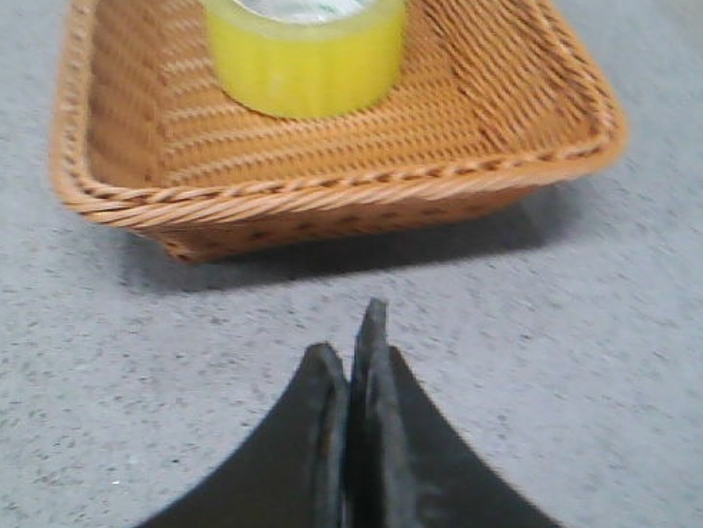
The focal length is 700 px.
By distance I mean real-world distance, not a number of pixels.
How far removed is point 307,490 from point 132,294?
266 mm

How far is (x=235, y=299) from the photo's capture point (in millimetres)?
318

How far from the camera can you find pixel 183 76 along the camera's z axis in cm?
40.3

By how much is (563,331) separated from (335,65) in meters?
0.170

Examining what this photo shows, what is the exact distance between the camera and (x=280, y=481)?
2.91 inches

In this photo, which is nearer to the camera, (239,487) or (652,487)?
(239,487)

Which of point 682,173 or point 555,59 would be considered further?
point 682,173

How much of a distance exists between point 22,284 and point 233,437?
127mm

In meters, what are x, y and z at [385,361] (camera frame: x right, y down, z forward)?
(0.005, 0.014, 0.101)

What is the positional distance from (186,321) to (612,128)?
202 millimetres

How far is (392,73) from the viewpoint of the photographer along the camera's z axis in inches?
15.08

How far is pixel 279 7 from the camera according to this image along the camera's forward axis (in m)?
0.392

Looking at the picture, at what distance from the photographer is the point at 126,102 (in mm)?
346

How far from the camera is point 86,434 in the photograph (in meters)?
0.277

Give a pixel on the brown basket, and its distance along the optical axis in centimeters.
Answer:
[332, 188], 27.0 centimeters

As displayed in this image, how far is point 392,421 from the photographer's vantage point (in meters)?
0.086

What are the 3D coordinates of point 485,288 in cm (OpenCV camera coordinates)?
(6.2, 1.1, 32.4)
